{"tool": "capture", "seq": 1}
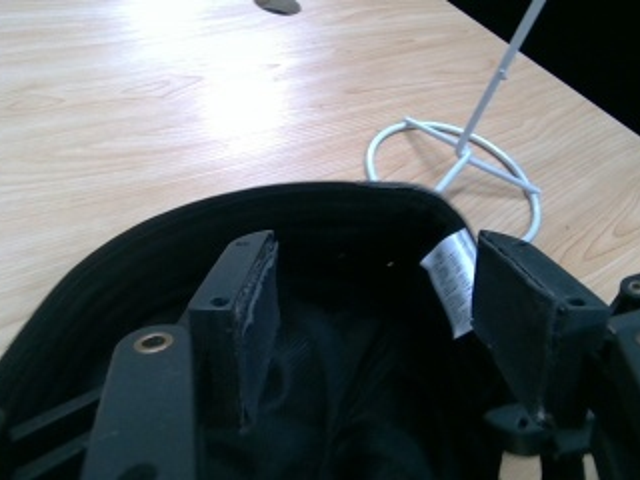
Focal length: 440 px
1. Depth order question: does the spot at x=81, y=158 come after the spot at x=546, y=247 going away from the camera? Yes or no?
no
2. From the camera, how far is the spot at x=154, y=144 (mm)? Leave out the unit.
282
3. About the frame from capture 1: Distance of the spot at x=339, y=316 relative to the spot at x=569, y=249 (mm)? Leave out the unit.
198
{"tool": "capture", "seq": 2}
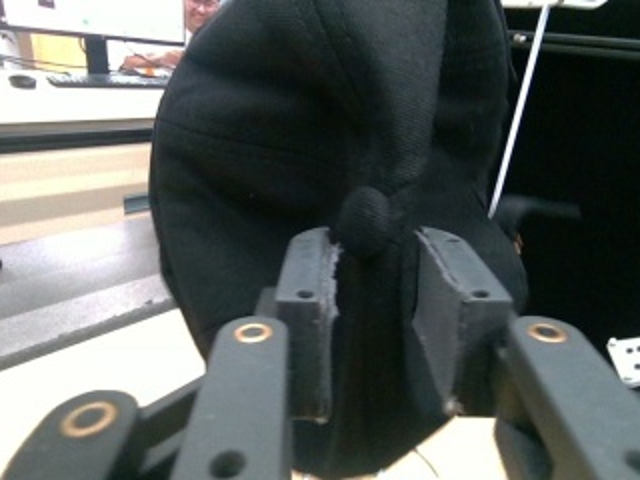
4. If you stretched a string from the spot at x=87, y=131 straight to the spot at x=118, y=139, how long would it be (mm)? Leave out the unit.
87
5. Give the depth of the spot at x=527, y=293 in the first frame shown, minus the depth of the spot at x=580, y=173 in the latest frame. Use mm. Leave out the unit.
-988
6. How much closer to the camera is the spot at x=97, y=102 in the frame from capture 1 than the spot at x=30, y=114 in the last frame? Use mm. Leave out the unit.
807
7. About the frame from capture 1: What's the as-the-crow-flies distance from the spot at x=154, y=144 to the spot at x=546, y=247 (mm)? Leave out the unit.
275
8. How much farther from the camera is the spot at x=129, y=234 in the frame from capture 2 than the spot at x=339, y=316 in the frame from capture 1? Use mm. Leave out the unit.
1893
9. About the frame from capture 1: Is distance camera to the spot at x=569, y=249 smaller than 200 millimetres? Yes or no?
no
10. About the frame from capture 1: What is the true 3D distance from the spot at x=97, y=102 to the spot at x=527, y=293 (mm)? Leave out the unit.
305
